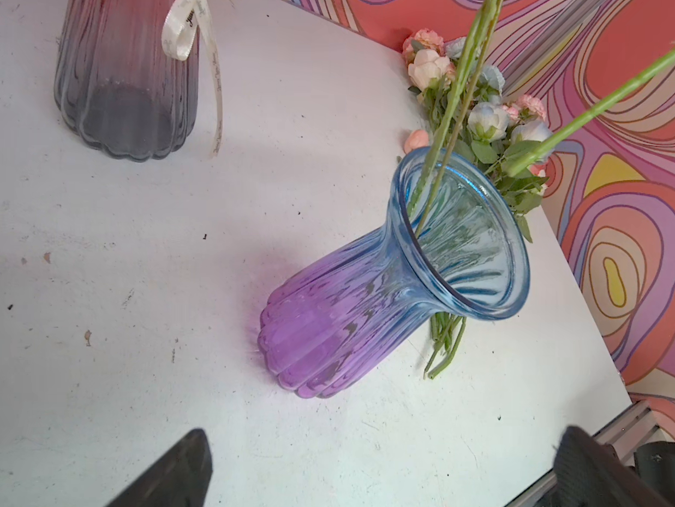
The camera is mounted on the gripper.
Would you say the surface at (429, 218) is behind the red-to-grey vase at (123, 63), depth-wise, from the camera's view? No
Given the surface at (183, 258) and the surface at (284, 146), return the one closer to the camera. The surface at (183, 258) is the nearer one.
Tell me the distance between the surface at (282, 320) and the red-to-grey vase at (123, 63). They're about 21 cm apart.
For this image, determine the depth of the surface at (282, 320). Around 29 cm.
Please determine whether the surface at (149, 25) is closer to the camera than the surface at (657, 180). Yes
The surface at (183, 258) is how far from the surface at (657, 180)? Looks like 79 cm.
